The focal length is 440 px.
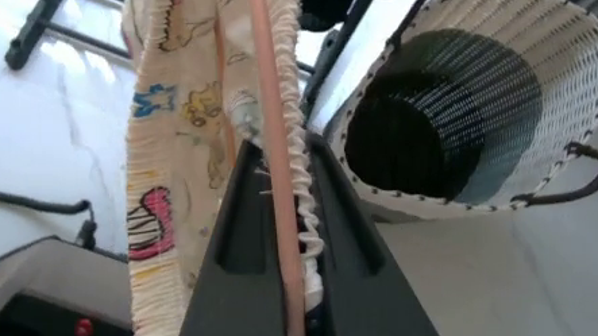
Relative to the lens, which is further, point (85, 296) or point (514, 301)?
point (514, 301)

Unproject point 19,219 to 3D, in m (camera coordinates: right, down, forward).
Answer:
(-0.777, 0.145, 1.129)

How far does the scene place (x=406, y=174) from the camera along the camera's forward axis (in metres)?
1.43

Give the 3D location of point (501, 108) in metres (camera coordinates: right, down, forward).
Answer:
(0.564, -0.168, 1.289)

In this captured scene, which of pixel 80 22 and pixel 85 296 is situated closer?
pixel 85 296

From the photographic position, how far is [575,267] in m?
1.48

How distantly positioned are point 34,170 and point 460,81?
1.28 m

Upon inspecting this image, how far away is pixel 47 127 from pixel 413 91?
1.14 m

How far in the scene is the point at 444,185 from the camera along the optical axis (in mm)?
1414

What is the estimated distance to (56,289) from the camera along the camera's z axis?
64.3 cm

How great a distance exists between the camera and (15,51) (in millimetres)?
1242

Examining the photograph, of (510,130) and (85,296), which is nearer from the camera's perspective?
(85,296)

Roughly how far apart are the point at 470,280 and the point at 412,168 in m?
0.38

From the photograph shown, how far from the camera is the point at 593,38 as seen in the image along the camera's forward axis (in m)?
1.04

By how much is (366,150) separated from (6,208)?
3.549 feet

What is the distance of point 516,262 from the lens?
1.45m

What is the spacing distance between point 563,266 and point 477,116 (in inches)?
22.03

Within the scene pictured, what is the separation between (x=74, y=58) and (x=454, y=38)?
112.9 cm

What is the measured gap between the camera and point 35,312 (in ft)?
2.07

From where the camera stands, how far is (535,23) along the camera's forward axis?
1.09m

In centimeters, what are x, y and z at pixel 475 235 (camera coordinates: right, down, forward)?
(54.8, 21.0, 144.3)
